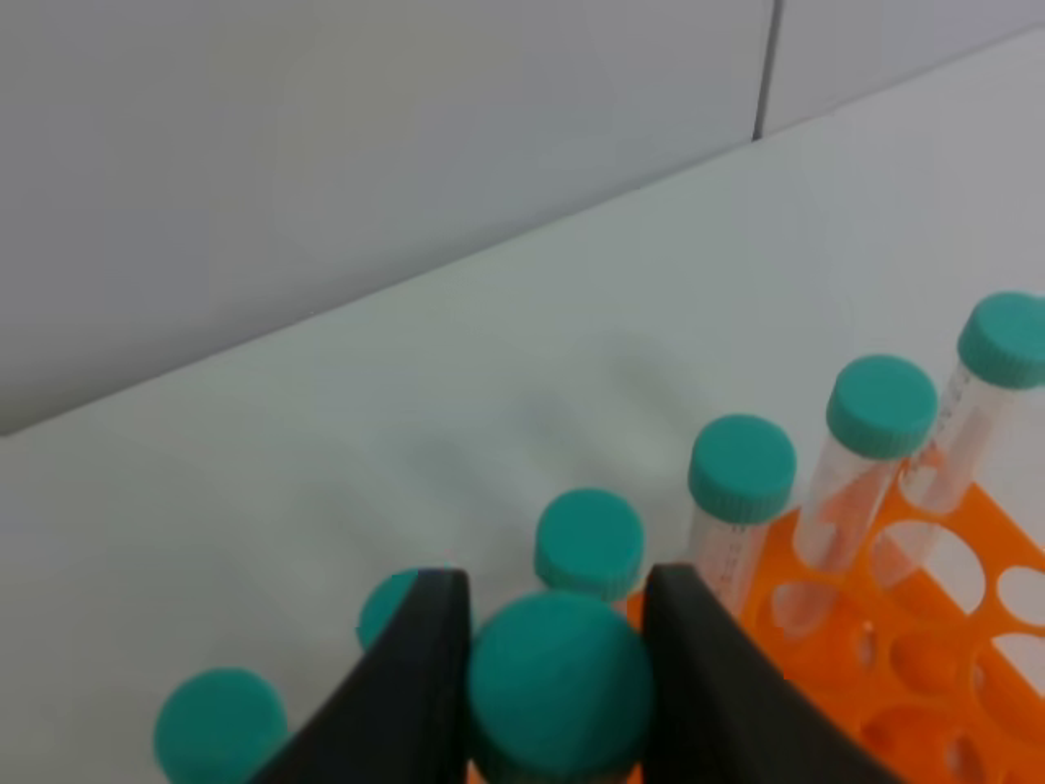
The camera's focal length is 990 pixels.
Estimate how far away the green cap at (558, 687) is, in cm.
10.2
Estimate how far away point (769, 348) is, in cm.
35.8
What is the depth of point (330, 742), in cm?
8.3
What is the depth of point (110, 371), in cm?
34.7
